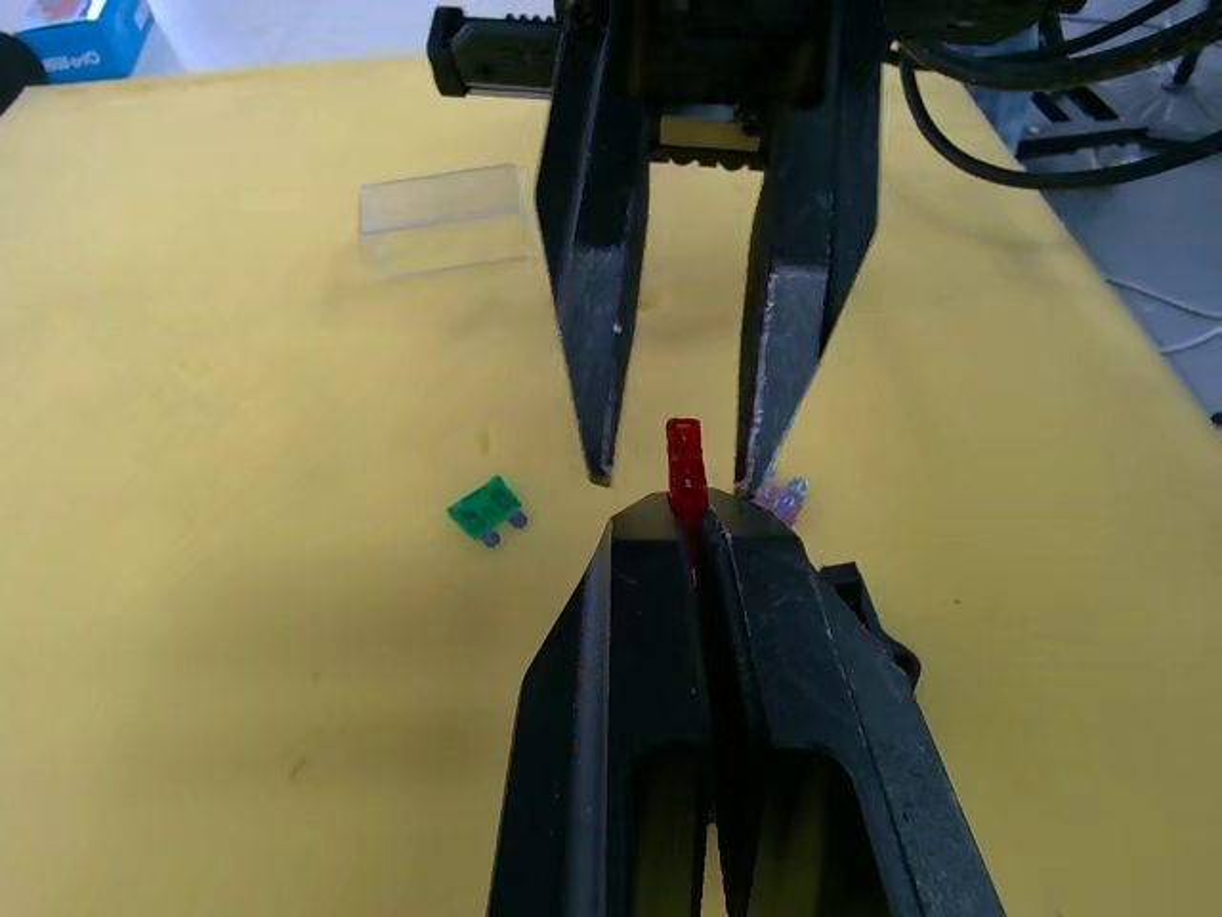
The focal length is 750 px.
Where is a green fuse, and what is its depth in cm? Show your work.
Position in the image: (485, 507)
Edges: (466, 530), (515, 498)
Size in pixels = √((515 - 466)² + (530 - 498)²) = 59 px
Actual size ≈ 1.7 cm
Depth = focal length × actual size / size in pixels = 750 × 1.7 / 59 = 21.6 cm
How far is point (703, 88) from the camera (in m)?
0.120
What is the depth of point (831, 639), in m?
0.066
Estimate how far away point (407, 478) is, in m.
0.228
